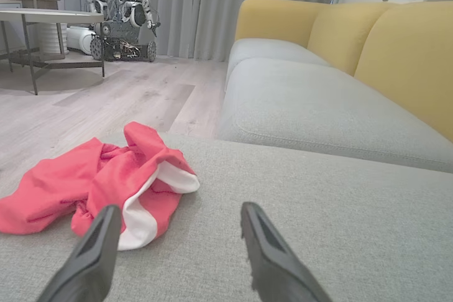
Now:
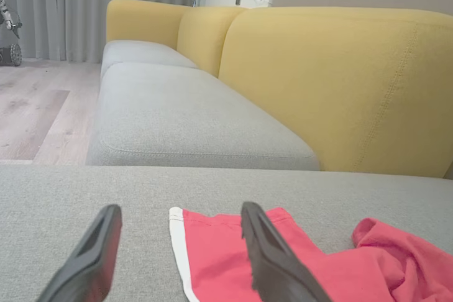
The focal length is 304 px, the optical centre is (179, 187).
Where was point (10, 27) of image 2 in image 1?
[150, 26]
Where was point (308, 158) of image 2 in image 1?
out of view
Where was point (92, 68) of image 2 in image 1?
[216, 65]
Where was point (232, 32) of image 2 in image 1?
[377, 28]
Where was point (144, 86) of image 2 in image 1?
[276, 79]
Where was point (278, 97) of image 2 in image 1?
[429, 98]
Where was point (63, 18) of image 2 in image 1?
[196, 18]
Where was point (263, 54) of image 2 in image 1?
[415, 51]
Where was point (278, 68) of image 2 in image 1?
[433, 67]
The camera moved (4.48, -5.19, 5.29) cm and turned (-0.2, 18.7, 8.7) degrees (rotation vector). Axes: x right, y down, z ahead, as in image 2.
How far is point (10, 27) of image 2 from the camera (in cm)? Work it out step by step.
In image 1: (150, 26)
Lens distortion: too large to triangulate
Depth by eye ≈ 280.2 cm
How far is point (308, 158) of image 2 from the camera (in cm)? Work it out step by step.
In image 1: out of view, so can't triangulate
Depth by eye ≈ 74.4 cm
